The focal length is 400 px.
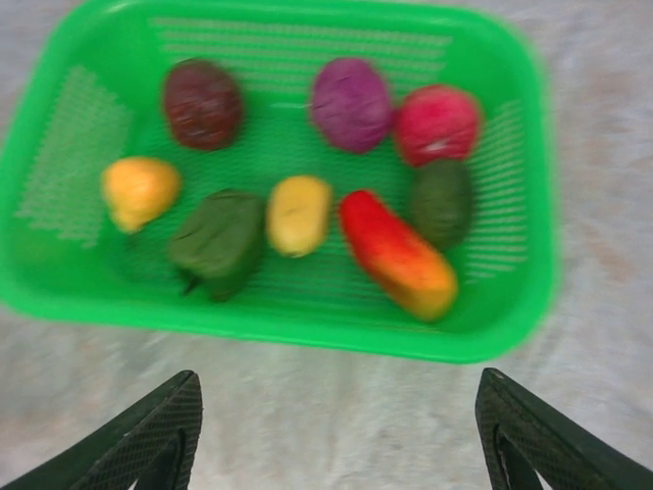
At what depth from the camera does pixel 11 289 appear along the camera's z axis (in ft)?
0.805

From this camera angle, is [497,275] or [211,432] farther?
[211,432]

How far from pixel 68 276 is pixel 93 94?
150 mm

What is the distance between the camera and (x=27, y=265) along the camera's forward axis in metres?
0.265

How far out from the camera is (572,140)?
383 millimetres

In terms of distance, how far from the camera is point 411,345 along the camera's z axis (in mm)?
232

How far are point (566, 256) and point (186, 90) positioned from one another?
34.9 cm

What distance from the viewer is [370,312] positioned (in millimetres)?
330

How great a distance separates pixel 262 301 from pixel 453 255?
0.164 m

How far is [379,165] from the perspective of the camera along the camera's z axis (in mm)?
369

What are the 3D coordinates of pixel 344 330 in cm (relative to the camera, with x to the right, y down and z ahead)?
(0.8, 5.0, 23.5)

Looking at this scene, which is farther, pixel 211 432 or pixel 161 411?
pixel 211 432

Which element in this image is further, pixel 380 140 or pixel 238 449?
pixel 380 140

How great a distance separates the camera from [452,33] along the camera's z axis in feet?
1.029

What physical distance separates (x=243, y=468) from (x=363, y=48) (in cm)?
34.7

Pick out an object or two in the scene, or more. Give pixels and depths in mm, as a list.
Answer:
- food (296,214): 306 mm
- green basket (307,339): 233 mm

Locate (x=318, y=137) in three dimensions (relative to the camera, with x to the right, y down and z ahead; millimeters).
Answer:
(-11, -103, 379)

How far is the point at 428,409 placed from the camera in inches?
12.24
